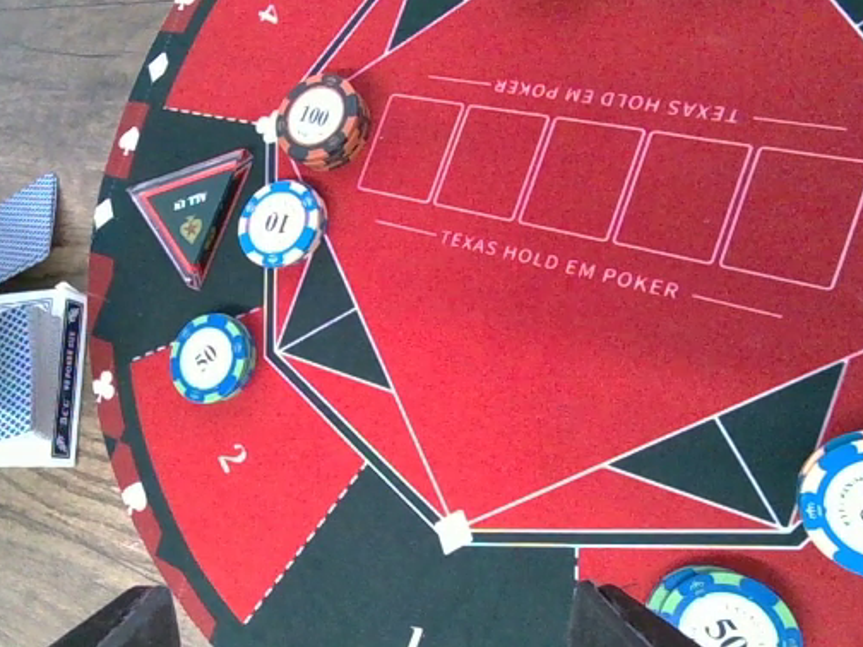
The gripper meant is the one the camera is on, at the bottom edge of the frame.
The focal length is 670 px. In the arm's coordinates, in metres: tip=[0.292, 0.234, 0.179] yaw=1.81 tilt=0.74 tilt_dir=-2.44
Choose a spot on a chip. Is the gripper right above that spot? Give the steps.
Chip: pixel (857, 478)
Going straight down, the gripper lands at: (542, 565)
Error right in the image ≈ 0.094 m
Error up in the image ≈ 0.027 m
Image right, in the arm's axes = (cos(yaw), sin(yaw)) = (cos(1.81), sin(1.81)) = (-0.237, 0.972)
Image up, in the arm's axes = (-sin(yaw), cos(yaw)) = (-0.972, -0.237)
Move = error right * image right + error up * image up = 0.094 * (-0.237, 0.972) + 0.027 * (-0.972, -0.237) = (-0.049, 0.085) m
New position = tip + move = (0.292, 0.234) + (-0.049, 0.085) = (0.243, 0.319) m
Distance to move = sqrt((-0.049)^2 + 0.085^2) = 0.098 m
Lined up (within 0.02 m)? 0.098 >= 0.02, so no
